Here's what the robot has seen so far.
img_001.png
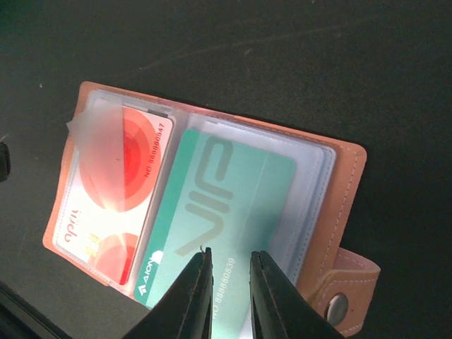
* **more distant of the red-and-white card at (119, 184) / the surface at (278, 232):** The red-and-white card at (119, 184).
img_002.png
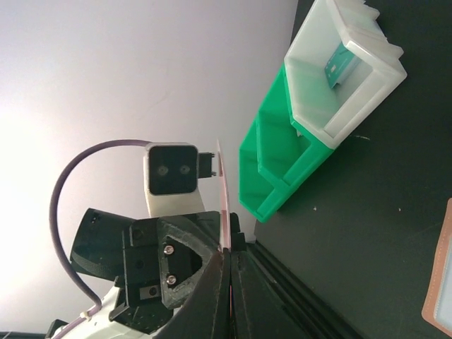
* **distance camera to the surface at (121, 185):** 668 mm.
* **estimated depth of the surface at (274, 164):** 467 mm.
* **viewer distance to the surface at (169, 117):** 681 mm.
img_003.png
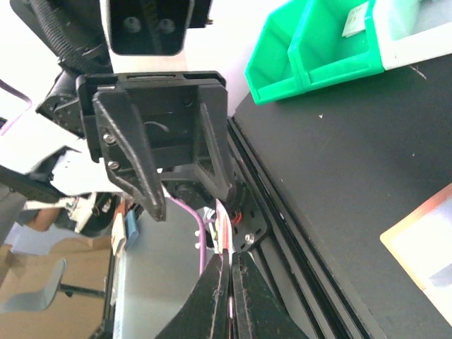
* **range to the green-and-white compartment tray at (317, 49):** 428 mm.
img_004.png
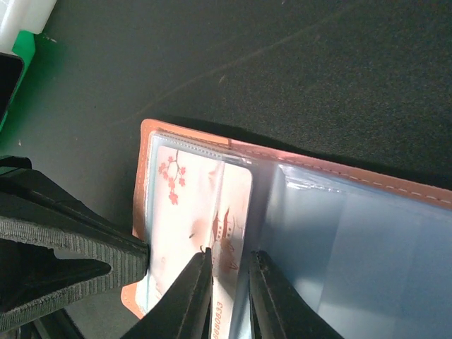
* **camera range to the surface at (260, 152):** 98 mm.
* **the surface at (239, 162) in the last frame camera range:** 97 mm.
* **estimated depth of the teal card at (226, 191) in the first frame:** 122 mm.
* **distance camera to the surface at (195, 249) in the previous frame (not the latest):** 536 mm.
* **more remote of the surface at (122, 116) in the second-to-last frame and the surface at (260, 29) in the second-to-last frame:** The surface at (260, 29) in the second-to-last frame.
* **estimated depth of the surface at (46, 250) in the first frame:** 174 mm.
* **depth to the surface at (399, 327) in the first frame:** 101 mm.
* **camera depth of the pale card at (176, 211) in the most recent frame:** 117 mm.
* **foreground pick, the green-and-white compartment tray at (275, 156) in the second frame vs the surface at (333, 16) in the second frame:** The surface at (333, 16) in the second frame.
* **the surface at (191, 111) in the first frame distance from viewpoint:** 139 mm.
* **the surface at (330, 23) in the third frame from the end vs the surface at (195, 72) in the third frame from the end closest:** The surface at (330, 23) in the third frame from the end.
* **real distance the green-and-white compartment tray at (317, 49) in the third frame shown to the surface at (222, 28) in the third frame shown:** 265 mm.
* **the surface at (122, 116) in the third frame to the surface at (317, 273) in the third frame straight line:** 277 mm.
